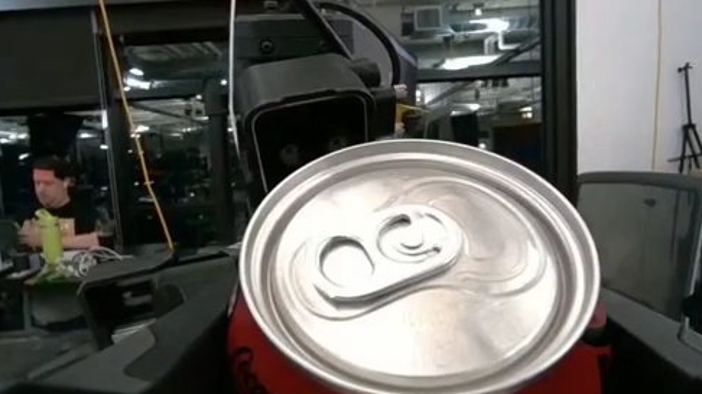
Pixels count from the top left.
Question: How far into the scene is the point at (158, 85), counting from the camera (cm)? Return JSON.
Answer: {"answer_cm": 319.2}

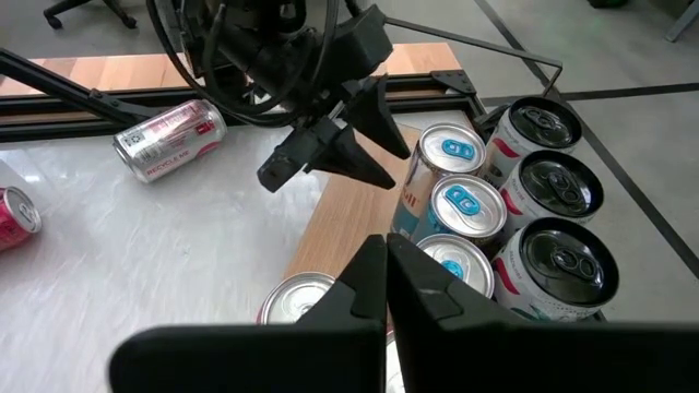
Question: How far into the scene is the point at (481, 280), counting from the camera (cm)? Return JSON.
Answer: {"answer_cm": 20.8}

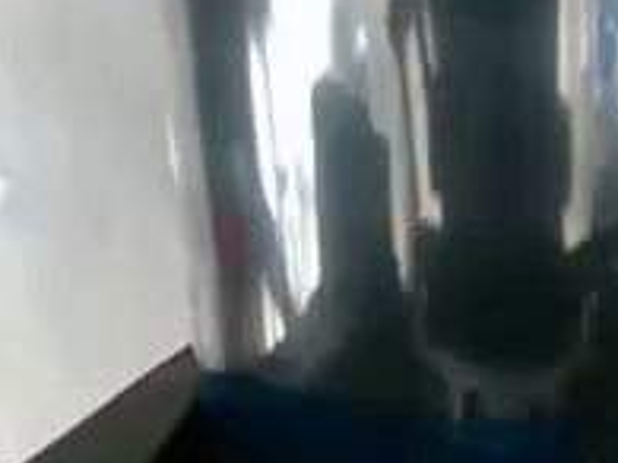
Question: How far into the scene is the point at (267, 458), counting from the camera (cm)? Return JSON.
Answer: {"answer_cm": 7.8}

